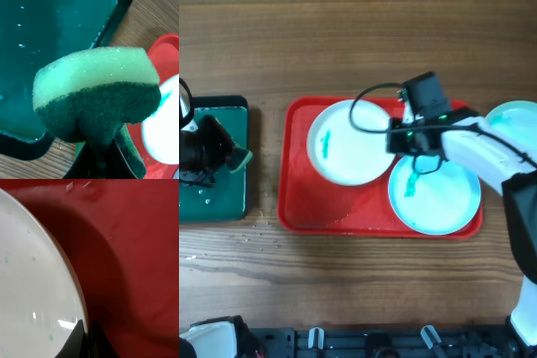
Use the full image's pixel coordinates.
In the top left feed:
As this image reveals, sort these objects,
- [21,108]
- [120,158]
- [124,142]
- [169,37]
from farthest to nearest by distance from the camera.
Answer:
1. [169,37]
2. [21,108]
3. [124,142]
4. [120,158]

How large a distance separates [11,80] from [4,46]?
0.147 feet

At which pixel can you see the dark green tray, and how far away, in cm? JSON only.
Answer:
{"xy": [17, 65], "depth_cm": 22.0}

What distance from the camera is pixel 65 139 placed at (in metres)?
0.082

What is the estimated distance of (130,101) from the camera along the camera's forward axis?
2.90 inches

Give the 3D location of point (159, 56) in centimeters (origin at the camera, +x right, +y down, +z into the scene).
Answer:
(12.3, -5.7, 27.3)

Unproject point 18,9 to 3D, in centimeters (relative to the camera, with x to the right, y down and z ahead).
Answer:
(-8.9, -10.0, 20.9)

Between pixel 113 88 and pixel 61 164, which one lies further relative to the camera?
pixel 61 164

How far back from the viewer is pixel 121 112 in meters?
0.076

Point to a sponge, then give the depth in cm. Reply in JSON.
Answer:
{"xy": [97, 85], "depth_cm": 7.0}

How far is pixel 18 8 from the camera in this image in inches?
8.22

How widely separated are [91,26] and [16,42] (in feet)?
0.339

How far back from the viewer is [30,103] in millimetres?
232

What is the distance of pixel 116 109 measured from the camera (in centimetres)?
7.5

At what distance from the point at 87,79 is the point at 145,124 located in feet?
0.821

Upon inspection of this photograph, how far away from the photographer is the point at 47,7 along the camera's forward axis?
0.216 meters

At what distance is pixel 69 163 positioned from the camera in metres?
0.271

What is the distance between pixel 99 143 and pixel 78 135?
0.011 m

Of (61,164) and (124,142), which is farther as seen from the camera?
(61,164)
